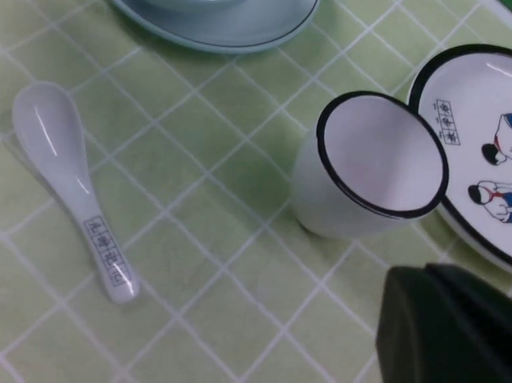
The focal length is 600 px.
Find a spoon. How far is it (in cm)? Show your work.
Position in the image: (45, 116)
Endpoints: (32, 85), (110, 297)
Size in the image = sqrt((110 - 32)^2 + (297 - 85)^2) = 226 px
Actual size: about 13.2 cm
Depth = focal length * actual size / size in the image = 600 * 13.2 / 226 = 35.0 cm
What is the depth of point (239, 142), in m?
0.41
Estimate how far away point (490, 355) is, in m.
0.09
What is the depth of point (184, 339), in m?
0.34
